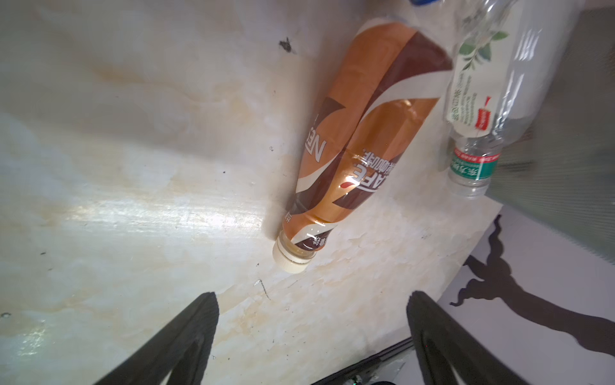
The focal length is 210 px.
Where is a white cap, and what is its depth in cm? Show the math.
Pixel: (293, 265)
Edges: (273, 247), (304, 269)
Size in the image = √((304 - 273)² + (269 - 247)²) = 38 px
True size ≈ 3.0 cm
Distance from the camera = focal length · true size / size in the image = 210 · 3.0 / 38 = 16.6 cm
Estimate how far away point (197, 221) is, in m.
0.14
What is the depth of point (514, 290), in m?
0.49
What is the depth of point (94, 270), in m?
0.13
